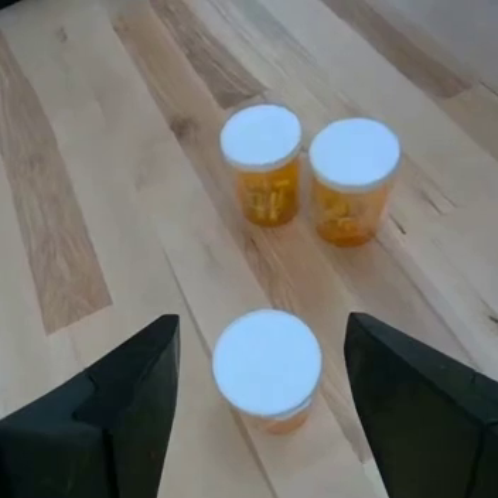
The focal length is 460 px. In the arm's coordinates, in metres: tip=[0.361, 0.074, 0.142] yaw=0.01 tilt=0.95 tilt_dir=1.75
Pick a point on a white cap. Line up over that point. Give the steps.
White cap: at (354, 149)
Spot straight below the gripper: (312, 450)
Gap right in the picture ≈ 0.039 m
Gap up in the picture ≈ 0.133 m
Picture right, in the arm's axes = (cos(yaw), sin(yaw)) = (cos(0.01), sin(0.01)) = (1.000, 0.010)
Picture up, in the arm's axes = (-sin(yaw), cos(yaw)) = (-0.010, 1.000)
Move = gap right × picture right + gap up × picture up = 0.039 × (1.000, 0.010) + 0.133 × (-0.010, 1.000) = (0.038, 0.133) m
Target = tip + move = (0.361, 0.074) + (0.038, 0.133) = (0.399, 0.207) m
Distance to move = √(0.038² + 0.133²) = 0.138 m
Already lined up (within 0.02 m)? 0.138 ≥ 0.02, so no
